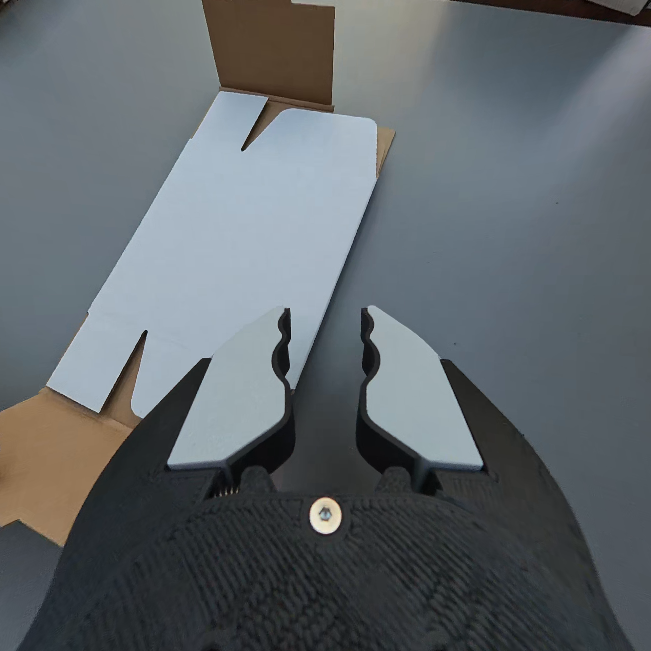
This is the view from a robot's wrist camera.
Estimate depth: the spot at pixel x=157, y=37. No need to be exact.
26 cm

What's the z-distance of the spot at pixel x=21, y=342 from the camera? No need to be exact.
19 cm

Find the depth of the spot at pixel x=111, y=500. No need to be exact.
6 cm

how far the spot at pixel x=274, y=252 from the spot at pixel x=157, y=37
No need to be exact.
27 cm

